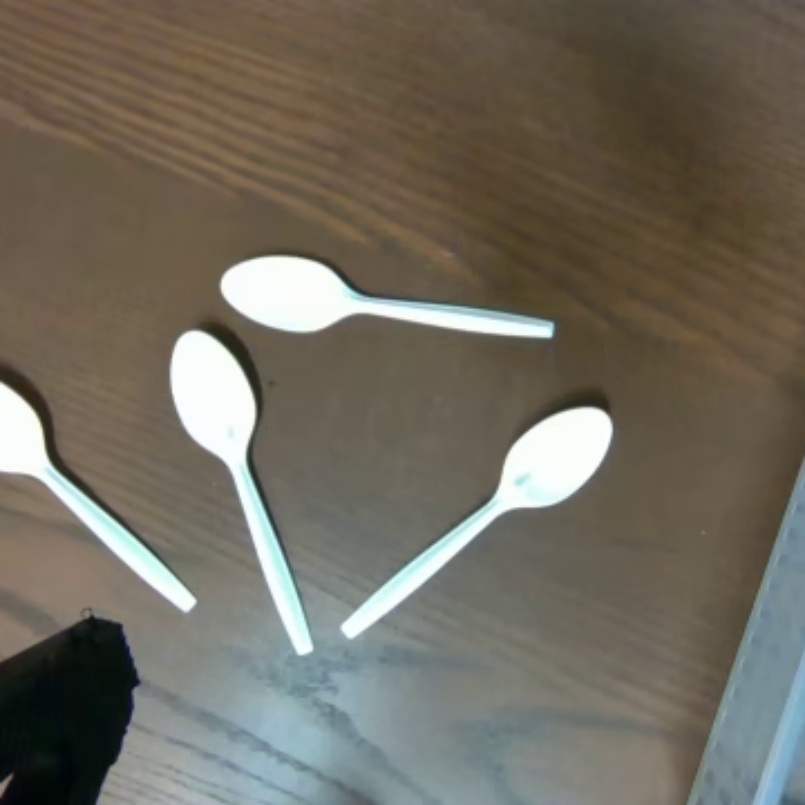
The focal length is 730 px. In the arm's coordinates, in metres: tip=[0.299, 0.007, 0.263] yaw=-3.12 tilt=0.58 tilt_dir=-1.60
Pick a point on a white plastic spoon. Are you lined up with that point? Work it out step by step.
White plastic spoon: at (213, 390)
Spot straight below the gripper: (442, 534)
Error right in the image ≈ -0.116 m
Error up in the image ≈ 0.071 m
Image right, in the arm's axes = (cos(yaw), sin(yaw)) = (cos(-3.12), sin(-3.12)) = (-1.000, -0.022)
Image up, in the arm's axes = (-sin(yaw), cos(yaw)) = (0.022, -1.000)
Move = error right × image right + error up × image up = -0.116 × (-1.000, -0.022) + 0.071 × (0.022, -1.000) = (0.118, -0.068) m
New position = tip + move = (0.299, 0.007) + (0.118, -0.068) = (0.417, -0.061) m
Length of the move = √(0.118² + (-0.068)²) = 0.136 m
Lined up (within 0.02 m)? 0.136 ≥ 0.02, so no
